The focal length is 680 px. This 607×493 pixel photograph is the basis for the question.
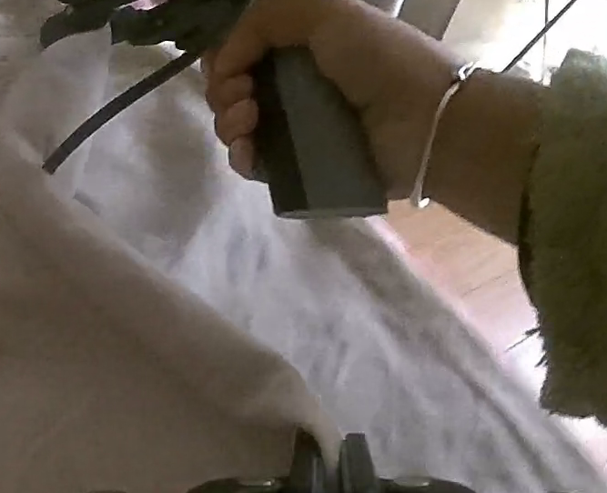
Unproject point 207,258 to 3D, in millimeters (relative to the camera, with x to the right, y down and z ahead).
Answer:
(-44, 5, 311)

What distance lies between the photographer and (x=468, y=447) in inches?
11.19

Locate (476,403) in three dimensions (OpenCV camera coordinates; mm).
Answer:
(80, 72, 302)

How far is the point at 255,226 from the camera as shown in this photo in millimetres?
342

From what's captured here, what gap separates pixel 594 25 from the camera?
79.76 inches

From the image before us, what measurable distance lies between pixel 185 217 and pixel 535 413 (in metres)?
0.194

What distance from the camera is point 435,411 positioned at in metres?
0.294

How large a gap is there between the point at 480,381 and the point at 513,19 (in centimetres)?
179.5

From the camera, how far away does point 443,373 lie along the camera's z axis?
311 mm

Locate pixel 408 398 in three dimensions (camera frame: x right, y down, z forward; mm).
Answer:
(47, 68, 296)

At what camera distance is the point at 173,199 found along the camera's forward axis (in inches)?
13.01

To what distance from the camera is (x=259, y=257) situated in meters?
0.332

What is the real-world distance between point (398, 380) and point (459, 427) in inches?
1.38

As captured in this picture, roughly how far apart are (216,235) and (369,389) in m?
0.102

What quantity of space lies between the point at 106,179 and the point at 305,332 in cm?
12.6

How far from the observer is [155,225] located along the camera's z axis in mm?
315

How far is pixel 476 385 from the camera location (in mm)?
309
